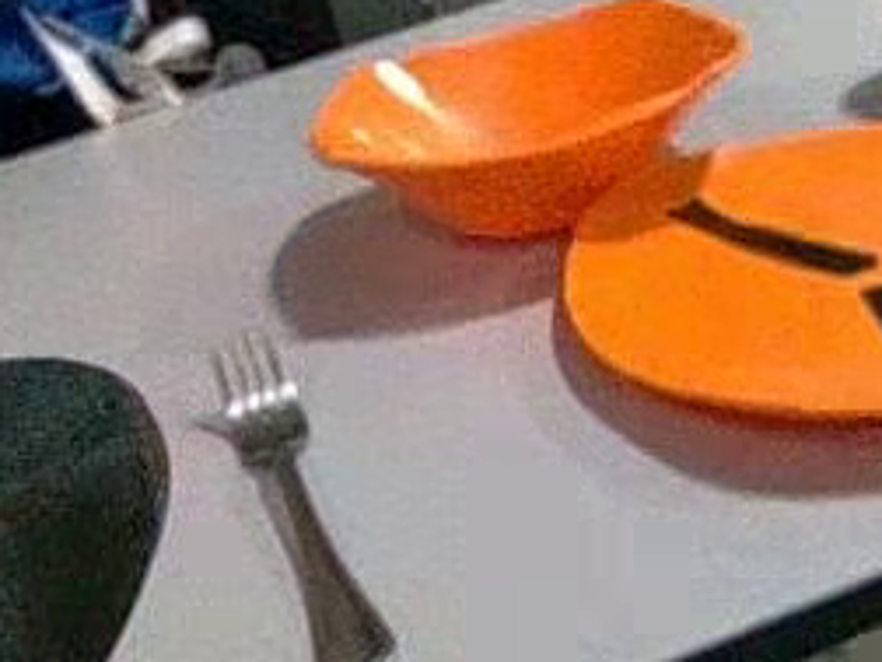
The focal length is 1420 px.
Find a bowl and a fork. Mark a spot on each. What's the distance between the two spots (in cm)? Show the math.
Bowl: at (547, 85), depth ≈ 66.1 cm
Fork: at (267, 422), depth ≈ 47.4 cm
Offset across the image ≈ 17.3 cm
Depth offset = 66.1 − 47.4 = 18.7 cm
Distance = √(offset across the image² + depth offset²) = √(17.3² + 18.7²) = 25.5 cm
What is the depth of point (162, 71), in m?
1.07
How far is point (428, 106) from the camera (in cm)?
65.6
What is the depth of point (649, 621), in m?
0.34
